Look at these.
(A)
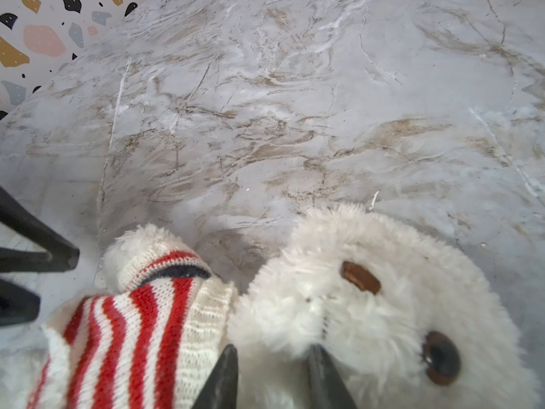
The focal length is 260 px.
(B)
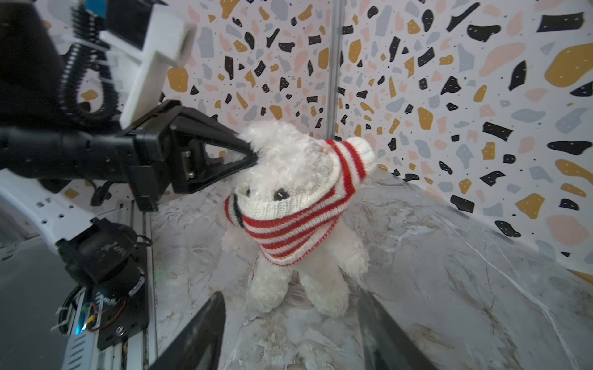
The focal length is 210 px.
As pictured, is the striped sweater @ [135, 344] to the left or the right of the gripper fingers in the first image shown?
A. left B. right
A

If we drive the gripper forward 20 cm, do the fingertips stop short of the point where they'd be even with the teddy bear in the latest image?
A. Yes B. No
B

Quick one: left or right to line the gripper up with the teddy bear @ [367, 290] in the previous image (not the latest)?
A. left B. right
B

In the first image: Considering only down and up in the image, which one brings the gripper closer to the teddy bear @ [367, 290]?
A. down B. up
B

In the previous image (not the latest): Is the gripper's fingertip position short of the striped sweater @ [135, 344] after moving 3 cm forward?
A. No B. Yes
A

